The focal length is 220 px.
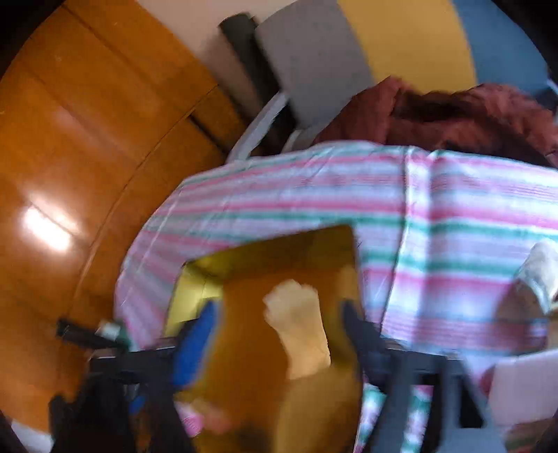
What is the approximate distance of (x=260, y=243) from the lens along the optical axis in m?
0.25

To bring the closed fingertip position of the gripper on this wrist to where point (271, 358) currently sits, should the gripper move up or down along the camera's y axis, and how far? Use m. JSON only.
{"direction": "down", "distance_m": 0.093}

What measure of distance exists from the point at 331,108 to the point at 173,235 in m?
0.73

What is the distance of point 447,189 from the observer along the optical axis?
0.644ft

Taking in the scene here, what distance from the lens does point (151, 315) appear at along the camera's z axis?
1.358ft

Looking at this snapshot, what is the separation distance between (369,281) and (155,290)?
1.544 ft

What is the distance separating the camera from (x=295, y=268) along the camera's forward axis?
0.866 ft

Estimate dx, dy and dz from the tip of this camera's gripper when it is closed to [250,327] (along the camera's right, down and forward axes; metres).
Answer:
(-0.037, 0.070, 0.131)

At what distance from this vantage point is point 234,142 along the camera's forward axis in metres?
1.13

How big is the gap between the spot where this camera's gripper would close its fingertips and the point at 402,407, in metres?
0.10

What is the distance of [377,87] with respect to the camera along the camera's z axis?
31.2 cm

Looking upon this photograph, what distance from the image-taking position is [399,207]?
22.3 cm

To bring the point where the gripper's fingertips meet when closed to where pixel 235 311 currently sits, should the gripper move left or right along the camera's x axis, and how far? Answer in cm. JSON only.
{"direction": "left", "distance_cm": 6.0}

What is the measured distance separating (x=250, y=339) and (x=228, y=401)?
9.3cm

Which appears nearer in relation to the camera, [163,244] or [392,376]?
[392,376]

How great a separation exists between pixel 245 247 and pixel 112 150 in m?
0.86

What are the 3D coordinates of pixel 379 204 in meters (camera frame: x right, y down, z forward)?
(0.126, -0.050, 0.241)

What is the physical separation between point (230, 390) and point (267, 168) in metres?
0.40

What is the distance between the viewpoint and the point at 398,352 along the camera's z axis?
7.0cm

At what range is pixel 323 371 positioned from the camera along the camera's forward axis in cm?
18.3

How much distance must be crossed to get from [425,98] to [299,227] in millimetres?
362

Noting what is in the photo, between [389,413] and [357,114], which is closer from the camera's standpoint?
[389,413]

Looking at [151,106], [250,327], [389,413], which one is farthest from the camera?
[151,106]

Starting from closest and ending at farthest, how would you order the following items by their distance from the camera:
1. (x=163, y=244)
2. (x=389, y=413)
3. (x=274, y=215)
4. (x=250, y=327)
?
(x=389, y=413) → (x=250, y=327) → (x=274, y=215) → (x=163, y=244)

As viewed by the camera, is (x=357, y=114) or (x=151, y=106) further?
(x=151, y=106)

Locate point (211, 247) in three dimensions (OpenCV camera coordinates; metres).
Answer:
(-0.128, 0.006, 0.399)

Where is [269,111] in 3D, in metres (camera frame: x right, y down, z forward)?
(-0.031, -0.491, 0.686)
